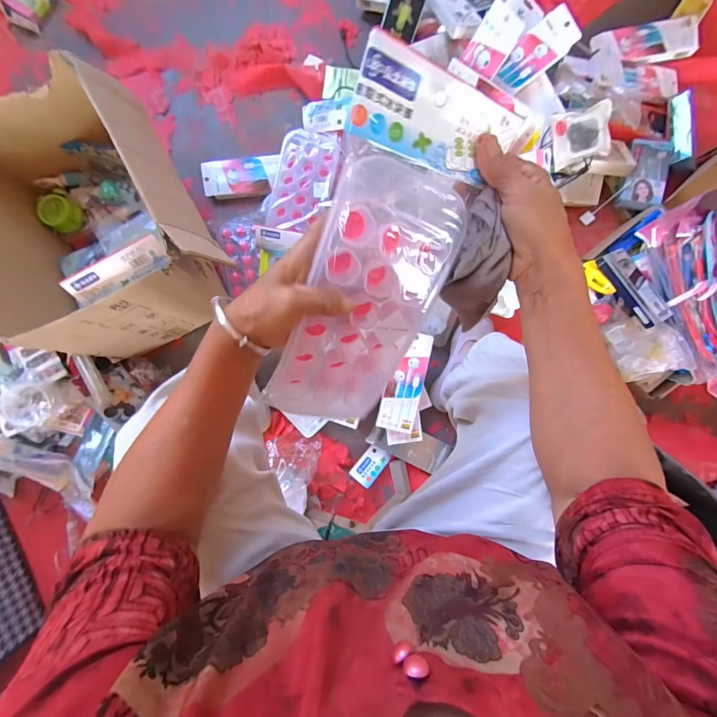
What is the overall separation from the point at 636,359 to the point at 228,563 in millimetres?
795

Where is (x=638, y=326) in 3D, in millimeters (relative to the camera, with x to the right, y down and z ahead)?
(555, -63, 657)

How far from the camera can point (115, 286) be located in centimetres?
50.1

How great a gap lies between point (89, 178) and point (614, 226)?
1.15 metres

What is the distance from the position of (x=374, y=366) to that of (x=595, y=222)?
2.496ft

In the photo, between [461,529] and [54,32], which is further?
[54,32]

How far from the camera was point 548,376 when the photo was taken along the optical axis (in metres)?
0.29

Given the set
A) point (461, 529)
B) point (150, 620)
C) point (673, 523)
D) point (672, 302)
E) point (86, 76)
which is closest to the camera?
point (150, 620)

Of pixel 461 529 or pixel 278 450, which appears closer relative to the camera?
pixel 461 529

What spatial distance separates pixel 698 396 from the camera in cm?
76.5

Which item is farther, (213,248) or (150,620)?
(213,248)

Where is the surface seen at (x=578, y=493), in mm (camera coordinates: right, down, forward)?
(183, 112, 276)

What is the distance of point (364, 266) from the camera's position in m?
0.27

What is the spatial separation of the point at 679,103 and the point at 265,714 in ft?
3.91

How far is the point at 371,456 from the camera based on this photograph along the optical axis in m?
0.77

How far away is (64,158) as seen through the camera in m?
0.65

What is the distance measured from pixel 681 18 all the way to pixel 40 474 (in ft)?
5.65

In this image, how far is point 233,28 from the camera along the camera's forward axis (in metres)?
0.77

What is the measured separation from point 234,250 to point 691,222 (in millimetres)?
888

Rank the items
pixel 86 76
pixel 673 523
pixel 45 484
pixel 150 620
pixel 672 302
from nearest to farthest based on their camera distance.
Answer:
pixel 150 620
pixel 673 523
pixel 86 76
pixel 672 302
pixel 45 484

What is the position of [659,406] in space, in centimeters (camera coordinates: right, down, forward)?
(70.0, 11.2, 77.2)

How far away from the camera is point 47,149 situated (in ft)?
2.04

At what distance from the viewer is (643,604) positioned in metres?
0.19
